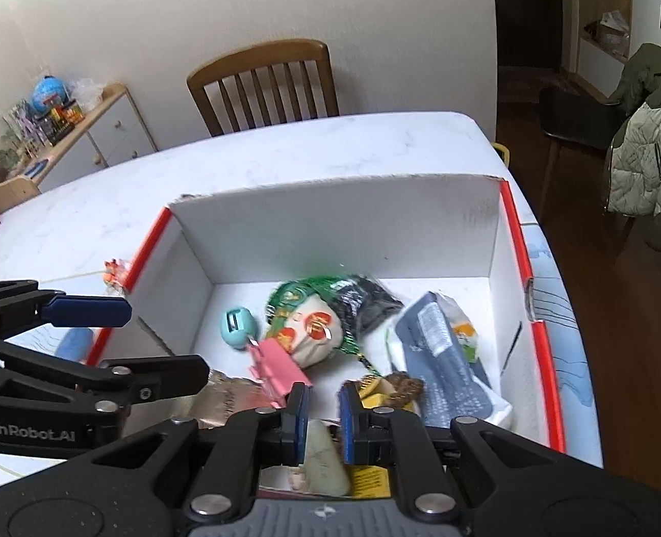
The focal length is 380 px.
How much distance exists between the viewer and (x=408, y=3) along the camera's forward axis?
37.23 inches

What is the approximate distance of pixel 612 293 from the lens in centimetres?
108.0

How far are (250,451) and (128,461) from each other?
28 millimetres

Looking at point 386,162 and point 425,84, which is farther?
point 425,84

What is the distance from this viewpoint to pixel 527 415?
177 mm

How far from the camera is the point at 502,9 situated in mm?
2007

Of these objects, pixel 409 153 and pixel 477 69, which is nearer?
pixel 409 153

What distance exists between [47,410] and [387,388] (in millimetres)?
194

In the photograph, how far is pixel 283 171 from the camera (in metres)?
0.505

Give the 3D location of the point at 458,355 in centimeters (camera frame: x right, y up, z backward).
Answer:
(7.6, -5.0, -21.1)

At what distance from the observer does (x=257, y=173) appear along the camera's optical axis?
0.516 metres

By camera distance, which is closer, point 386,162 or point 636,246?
point 386,162

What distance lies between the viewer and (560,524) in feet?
0.136

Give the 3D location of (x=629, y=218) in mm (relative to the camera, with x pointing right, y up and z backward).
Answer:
(1073, 209, -1055)

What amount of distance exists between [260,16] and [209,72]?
9.54 inches

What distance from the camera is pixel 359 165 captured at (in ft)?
1.568

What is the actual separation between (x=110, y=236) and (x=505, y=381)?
21.19 inches

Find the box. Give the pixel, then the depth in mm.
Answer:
(337,216), 301 mm
